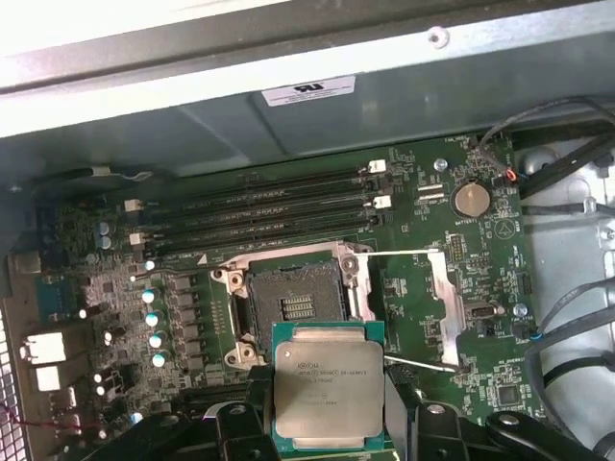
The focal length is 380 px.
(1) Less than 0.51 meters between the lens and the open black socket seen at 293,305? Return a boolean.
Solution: true
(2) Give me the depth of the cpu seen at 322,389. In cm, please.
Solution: I'd say 14.4 centimeters.
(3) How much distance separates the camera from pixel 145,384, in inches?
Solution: Approximately 9.9 inches.
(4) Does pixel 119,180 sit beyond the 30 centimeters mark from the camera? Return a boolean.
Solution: false
